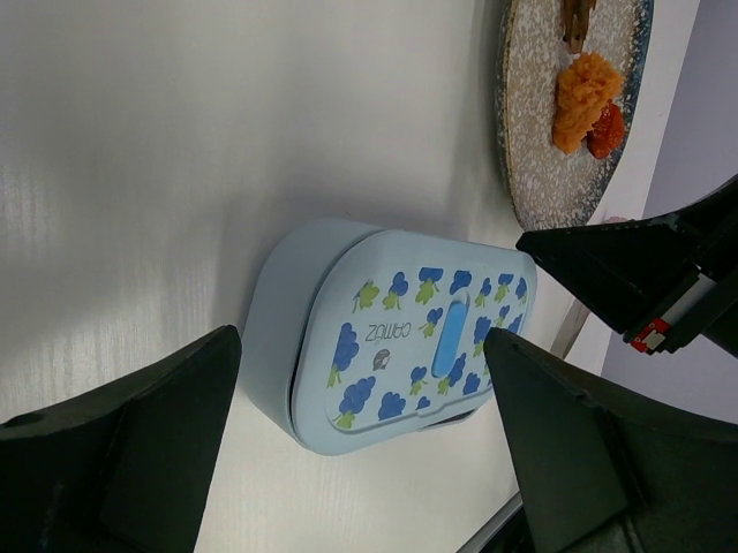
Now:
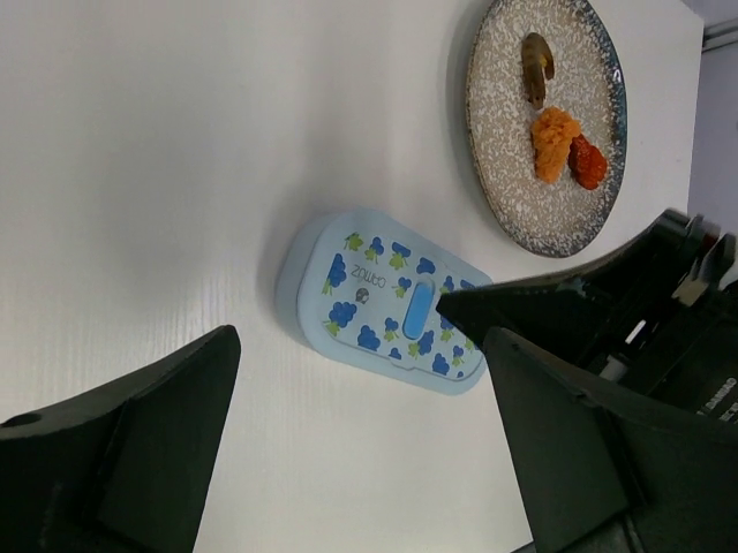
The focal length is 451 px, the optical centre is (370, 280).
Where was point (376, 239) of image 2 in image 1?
[398, 275]
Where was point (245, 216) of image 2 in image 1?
[175, 236]
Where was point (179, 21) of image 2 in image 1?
out of view
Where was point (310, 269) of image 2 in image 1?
[304, 349]
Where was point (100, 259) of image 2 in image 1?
out of view
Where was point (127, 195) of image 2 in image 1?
out of view
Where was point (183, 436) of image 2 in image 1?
on the gripper
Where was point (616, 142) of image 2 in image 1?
[627, 96]
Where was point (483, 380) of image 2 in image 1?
hidden
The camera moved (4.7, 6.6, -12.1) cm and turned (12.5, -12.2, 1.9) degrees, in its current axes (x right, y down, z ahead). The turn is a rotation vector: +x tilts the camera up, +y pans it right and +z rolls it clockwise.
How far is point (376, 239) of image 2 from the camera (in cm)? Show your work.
In image 1: (398, 275)
Lens distortion: small
Without the rotation = (398, 275) rotated by (-12.5, 12.2, -1.9) degrees = (501, 374)
Shift in y = 374 − 239 = 135 px
Pixels from centre = 374 − 280 = 94 px
Depth = (focal length × move down − pixels from centre × move ahead) ÷ shift = (451 × 6.6 − 94 × (-12.1)) ÷ 135 = (2976.6 − (-1137.4)) ÷ 135 = 4114 ÷ 135 = 30.5 cm
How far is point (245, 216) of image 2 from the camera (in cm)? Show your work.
In image 1: (175, 236)
Lens distortion: small
Without the rotation = (175, 236) rotated by (-12.5, 12.2, -1.9) degrees = (281, 339)
Shift in y = 339 − 216 = 123 px
Pixels from centre = 339 − 280 = 59 px
Depth = (focal length × move down − pixels from centre × move ahead) ÷ shift = (451 × 6.6 − 59 × (-12.1)) ÷ 123 = (2976.6 − (-713.9)) ÷ 123 = 3690.5 ÷ 123 = 30.0 cm
